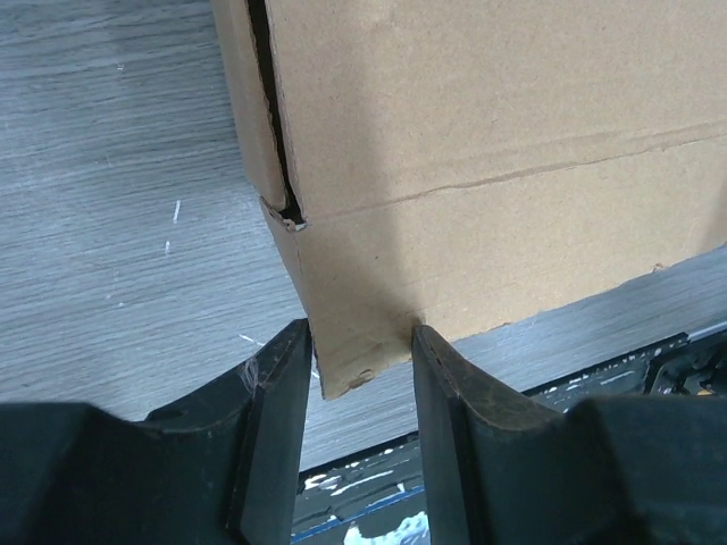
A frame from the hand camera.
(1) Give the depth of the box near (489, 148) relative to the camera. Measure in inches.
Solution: Around 5.1 inches
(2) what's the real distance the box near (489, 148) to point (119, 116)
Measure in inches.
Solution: Around 5.4 inches
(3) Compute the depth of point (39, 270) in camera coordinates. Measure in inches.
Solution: Around 7.2 inches
